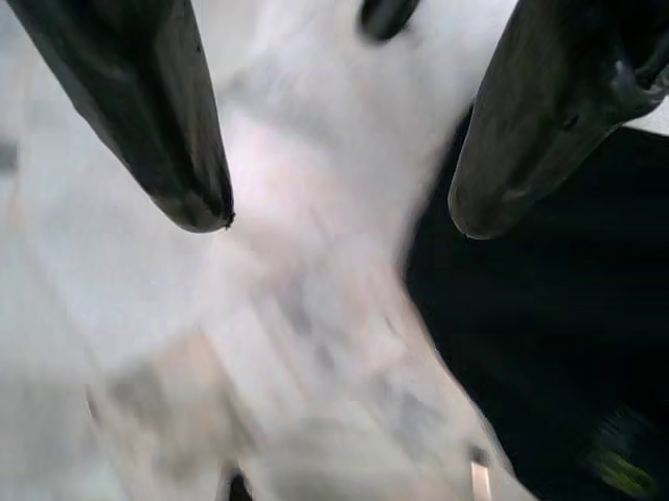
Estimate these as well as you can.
(1) For the log: distance between the spot at column 323, row 125 and the spot at column 13, row 179? (Unit: millimeters) Leave out the unit.
Solution: 557
(2) For the log: distance between the spot at column 341, row 126 and the spot at column 294, row 437? (Unit: millimeters) Leave out the unit.
Solution: 594
(3) For the log: distance between the spot at column 375, row 480 and the spot at column 153, row 135? (Unit: millimeters) Leave out the unit.
Solution: 934
